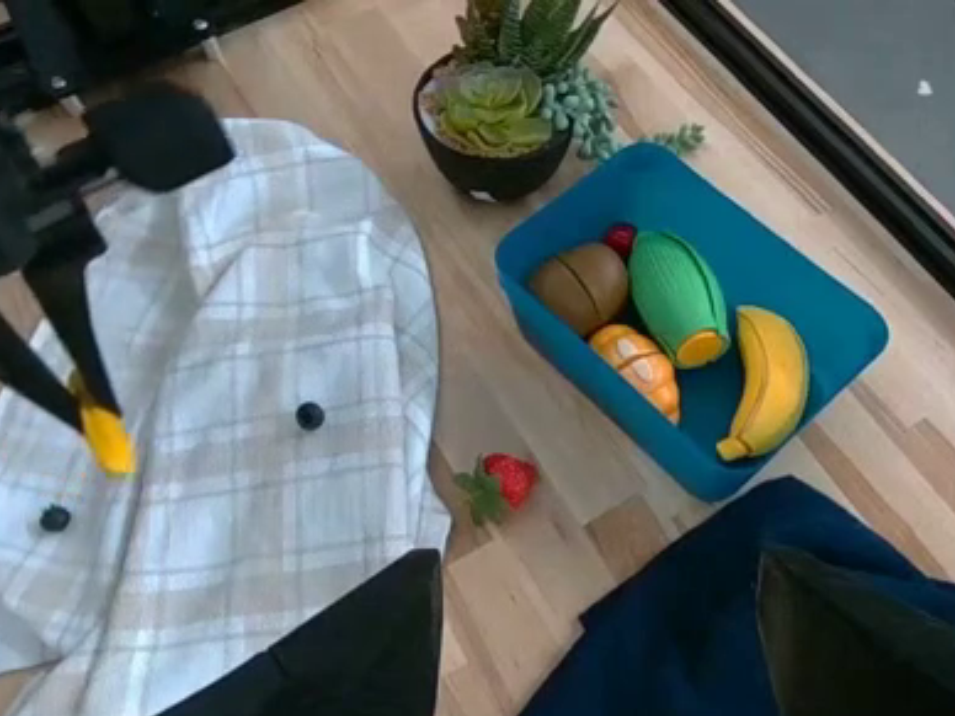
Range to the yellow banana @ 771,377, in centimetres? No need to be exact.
44 cm
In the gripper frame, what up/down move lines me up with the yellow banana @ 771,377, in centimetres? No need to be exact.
6 cm down
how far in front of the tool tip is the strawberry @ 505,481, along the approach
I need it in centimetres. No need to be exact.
29 cm
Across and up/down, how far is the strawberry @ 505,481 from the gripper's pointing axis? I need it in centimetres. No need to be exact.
3 cm to the left, then 11 cm down
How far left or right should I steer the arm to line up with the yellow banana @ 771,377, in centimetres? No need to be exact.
12 cm to the right
